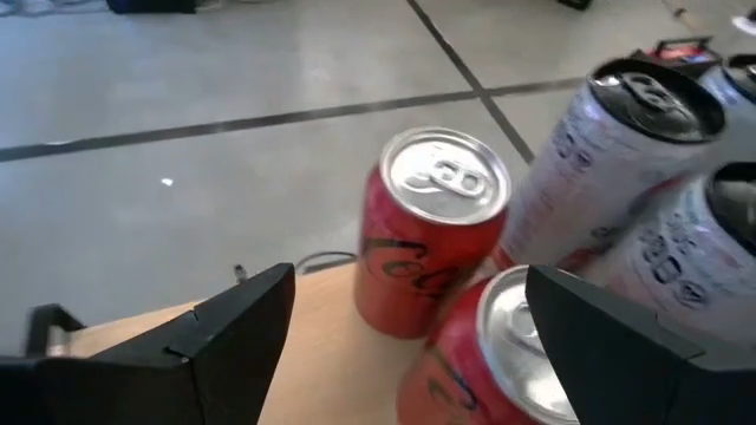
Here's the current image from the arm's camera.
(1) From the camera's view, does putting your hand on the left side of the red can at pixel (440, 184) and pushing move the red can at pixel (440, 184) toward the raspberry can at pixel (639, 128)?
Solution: yes
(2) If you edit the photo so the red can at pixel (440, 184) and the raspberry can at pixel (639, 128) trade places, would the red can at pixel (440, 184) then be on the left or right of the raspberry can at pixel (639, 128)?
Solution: right
